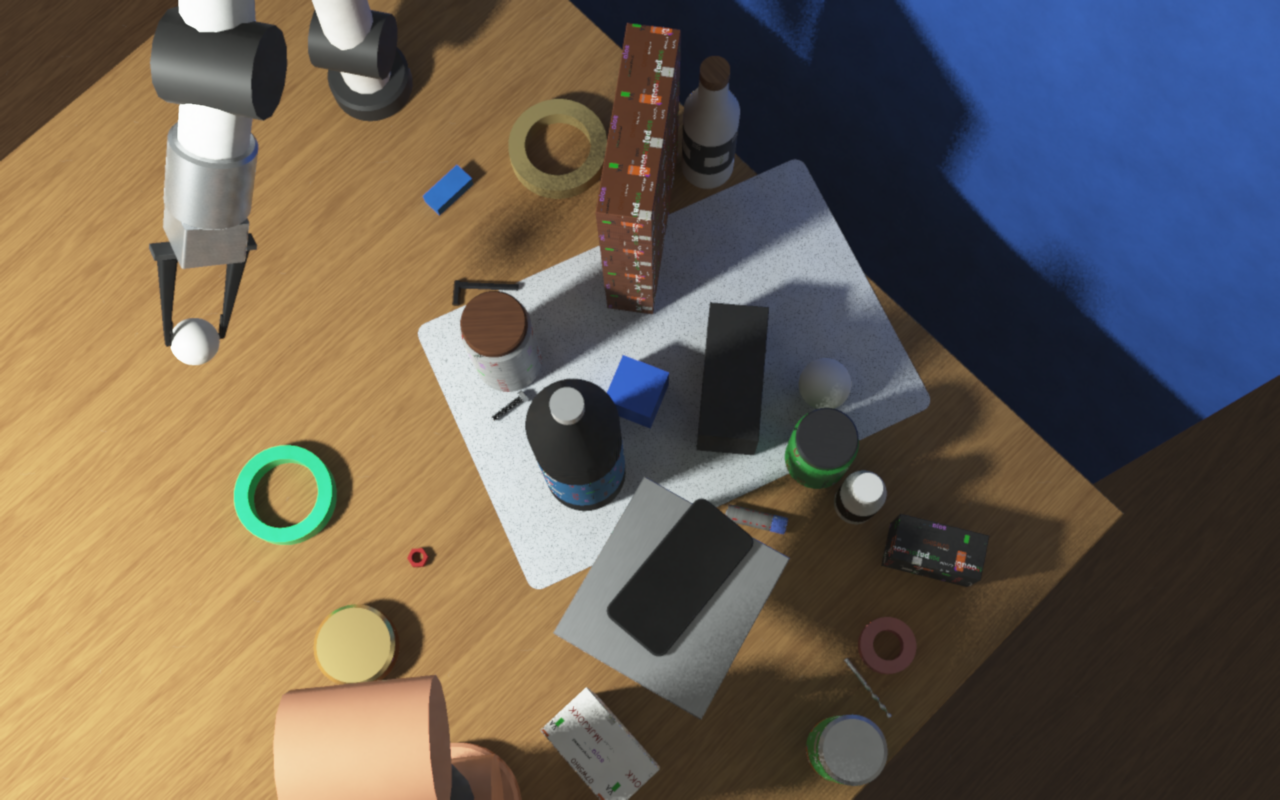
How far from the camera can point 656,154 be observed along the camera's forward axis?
1270mm

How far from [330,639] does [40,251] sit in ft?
1.887

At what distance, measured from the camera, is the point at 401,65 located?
1.576 metres

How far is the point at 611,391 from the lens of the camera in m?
1.459

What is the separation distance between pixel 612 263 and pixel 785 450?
28.7 cm

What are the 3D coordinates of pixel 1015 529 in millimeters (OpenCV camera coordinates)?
(405, 140, 1472)

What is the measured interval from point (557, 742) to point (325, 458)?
17.24 inches

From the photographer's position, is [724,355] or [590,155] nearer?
[724,355]

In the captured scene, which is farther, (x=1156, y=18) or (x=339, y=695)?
(x=1156, y=18)

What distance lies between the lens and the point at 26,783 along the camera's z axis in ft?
4.668

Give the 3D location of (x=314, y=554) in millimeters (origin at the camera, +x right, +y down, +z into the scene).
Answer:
(-352, 167, 1476)

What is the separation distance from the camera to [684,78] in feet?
7.036

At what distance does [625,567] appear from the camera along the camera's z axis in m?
1.295

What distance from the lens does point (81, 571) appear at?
4.841 feet

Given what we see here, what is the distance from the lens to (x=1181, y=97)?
1.237 meters

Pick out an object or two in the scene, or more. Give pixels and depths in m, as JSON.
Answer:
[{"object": "box", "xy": [733, 379], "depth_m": 1.435}]

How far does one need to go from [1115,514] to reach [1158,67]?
0.491m

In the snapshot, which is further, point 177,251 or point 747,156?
point 747,156
